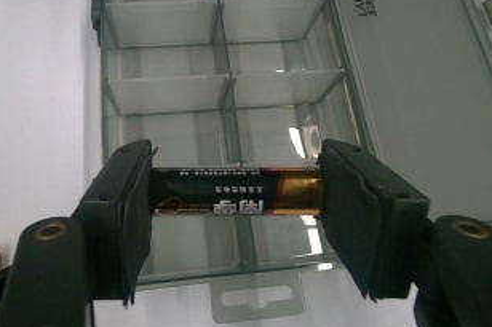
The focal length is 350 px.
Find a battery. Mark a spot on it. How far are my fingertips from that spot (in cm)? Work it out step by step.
Where the fingertips would meet: at (233, 163), depth ≈ 11.2 cm
Battery: at (235, 193), depth ≈ 8.4 cm
Forward = object depth − fingertip depth = 8.4 − 11.2 = -2.8 cm
Right of the fingertips ≈ -0.2 cm
Down from the fingertips ≈ 0.6 cm
Distance = √(forward² + right² + down²) = √((-2.8)² + (-0.2)² + 0.6²) = 2.9 cm
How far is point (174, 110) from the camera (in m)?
0.214
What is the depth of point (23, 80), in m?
0.218
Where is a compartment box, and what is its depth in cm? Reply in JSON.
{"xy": [163, 13], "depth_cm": 20.0}
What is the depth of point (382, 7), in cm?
25.0
